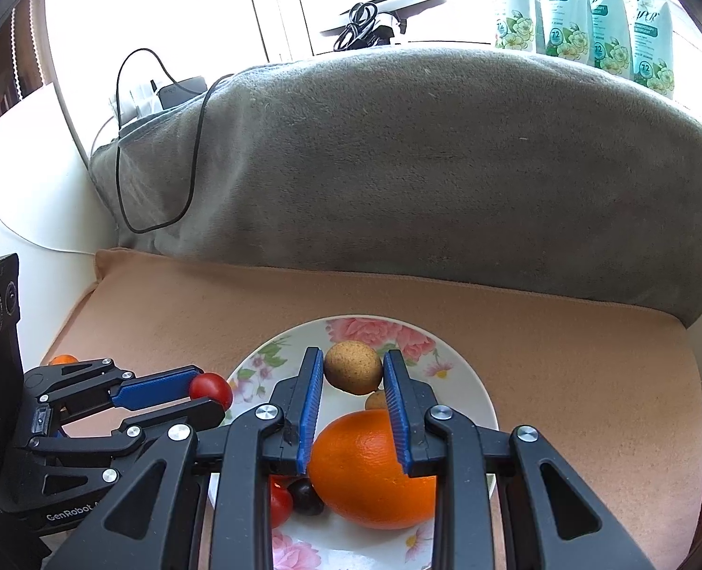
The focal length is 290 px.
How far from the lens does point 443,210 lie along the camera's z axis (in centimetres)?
17.8

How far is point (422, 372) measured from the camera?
177 mm

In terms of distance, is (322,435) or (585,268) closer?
(322,435)

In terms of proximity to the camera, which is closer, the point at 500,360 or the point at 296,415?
the point at 296,415

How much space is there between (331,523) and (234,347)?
0.551ft

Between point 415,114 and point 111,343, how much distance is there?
40.6cm

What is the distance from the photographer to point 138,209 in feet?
0.967

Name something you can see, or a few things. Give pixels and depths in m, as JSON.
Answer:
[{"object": "dark grape", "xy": [304, 497], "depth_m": 0.131}, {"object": "small round tan fruit", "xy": [353, 367], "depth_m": 0.114}]

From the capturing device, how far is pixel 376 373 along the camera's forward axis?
0.380ft

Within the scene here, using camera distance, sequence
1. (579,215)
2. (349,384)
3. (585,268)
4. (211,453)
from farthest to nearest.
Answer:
1. (585,268)
2. (579,215)
3. (349,384)
4. (211,453)

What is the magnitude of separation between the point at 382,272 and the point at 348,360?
0.456 feet

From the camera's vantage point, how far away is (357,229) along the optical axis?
209mm

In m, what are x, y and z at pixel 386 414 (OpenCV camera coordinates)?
(0.017, 0.062, 0.128)

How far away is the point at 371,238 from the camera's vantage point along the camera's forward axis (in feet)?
0.699

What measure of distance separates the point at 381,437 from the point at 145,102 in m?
0.406

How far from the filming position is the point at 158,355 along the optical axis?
0.248 meters

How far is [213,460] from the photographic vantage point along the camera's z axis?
0.063 meters

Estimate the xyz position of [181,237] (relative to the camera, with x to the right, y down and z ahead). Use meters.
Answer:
(-0.201, -0.056, 0.299)
